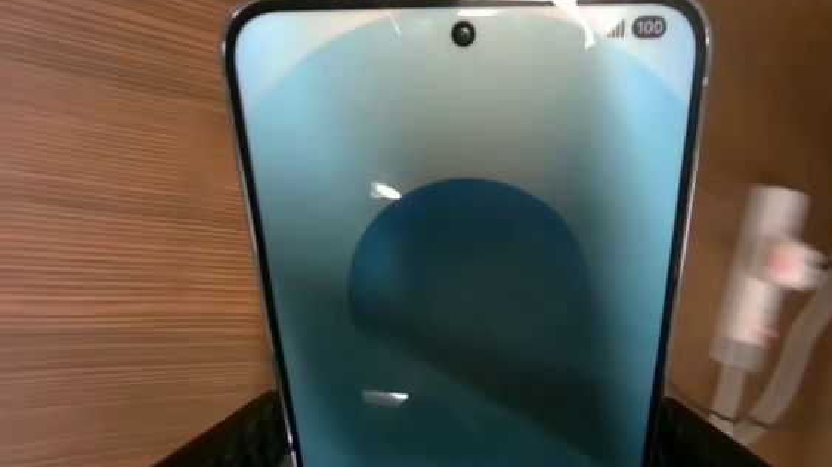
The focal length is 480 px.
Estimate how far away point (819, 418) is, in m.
0.789
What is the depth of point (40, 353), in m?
0.192
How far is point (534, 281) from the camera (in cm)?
8.0
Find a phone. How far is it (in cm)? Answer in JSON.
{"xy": [467, 120], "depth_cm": 7.3}
